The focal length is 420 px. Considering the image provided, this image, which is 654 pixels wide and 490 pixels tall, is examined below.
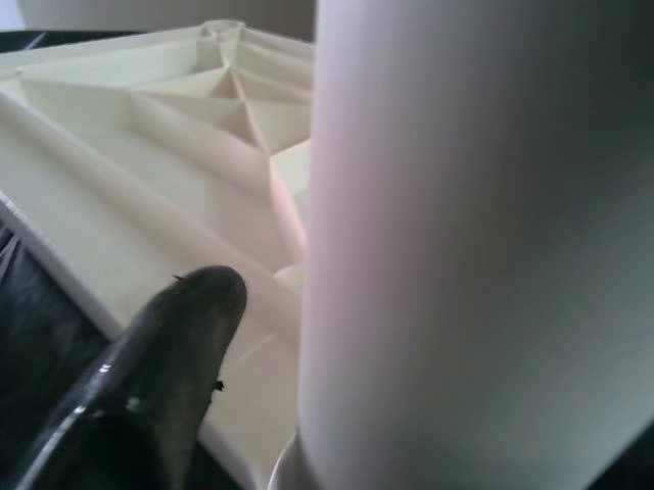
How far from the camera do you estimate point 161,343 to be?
0.065 metres

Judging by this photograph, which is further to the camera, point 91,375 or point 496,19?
point 91,375

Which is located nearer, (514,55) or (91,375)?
(514,55)

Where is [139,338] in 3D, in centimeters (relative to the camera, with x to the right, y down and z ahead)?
(-2.9, 1.5, 6.4)

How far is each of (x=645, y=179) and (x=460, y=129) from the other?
0.79 inches

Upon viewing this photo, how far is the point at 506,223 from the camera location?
47 millimetres

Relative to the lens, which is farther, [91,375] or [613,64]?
[91,375]

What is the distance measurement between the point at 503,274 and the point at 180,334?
0.166 feet

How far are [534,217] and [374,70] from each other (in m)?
0.025

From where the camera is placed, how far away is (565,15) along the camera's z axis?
0.122ft

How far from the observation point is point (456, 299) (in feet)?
0.174

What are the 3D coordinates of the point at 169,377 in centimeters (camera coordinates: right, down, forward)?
(-2.5, 2.1, 6.4)

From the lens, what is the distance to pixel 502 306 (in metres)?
0.053

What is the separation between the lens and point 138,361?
0.061 meters

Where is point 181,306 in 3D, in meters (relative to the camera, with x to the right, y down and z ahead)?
(-0.025, 0.012, 0.072)

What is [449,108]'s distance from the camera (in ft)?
0.147

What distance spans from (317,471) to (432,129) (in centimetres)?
6.5

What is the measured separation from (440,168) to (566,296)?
23mm

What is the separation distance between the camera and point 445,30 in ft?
0.135

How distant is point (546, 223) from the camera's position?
0.154ft

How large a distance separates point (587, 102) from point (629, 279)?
2.3cm
